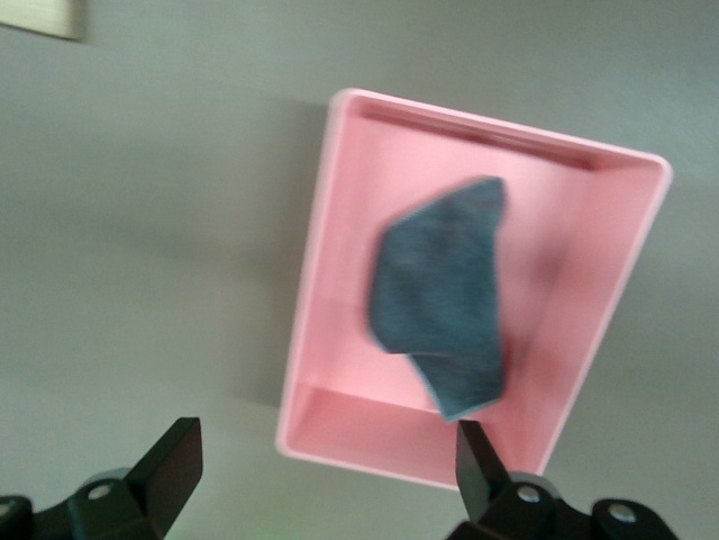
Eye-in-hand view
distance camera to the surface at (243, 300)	47 cm
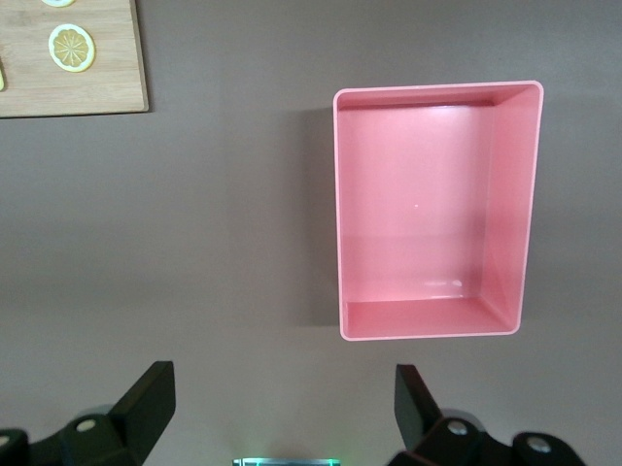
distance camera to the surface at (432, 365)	63 cm
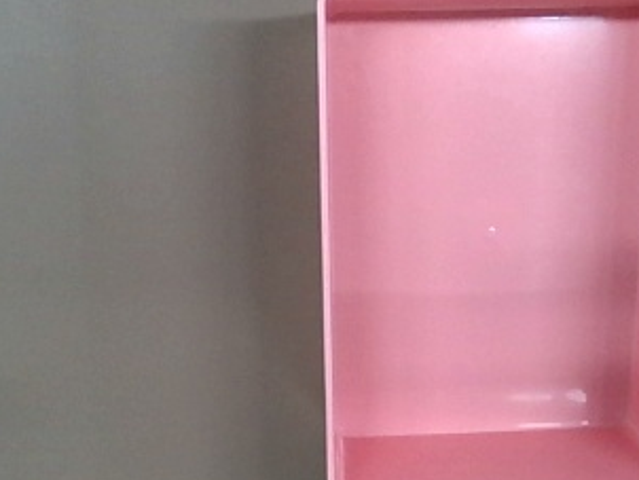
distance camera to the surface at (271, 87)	55 cm
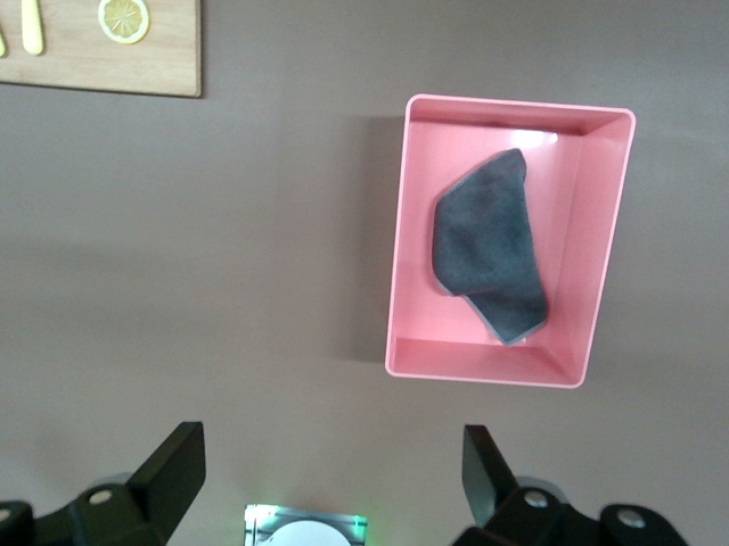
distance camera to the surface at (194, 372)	64 cm
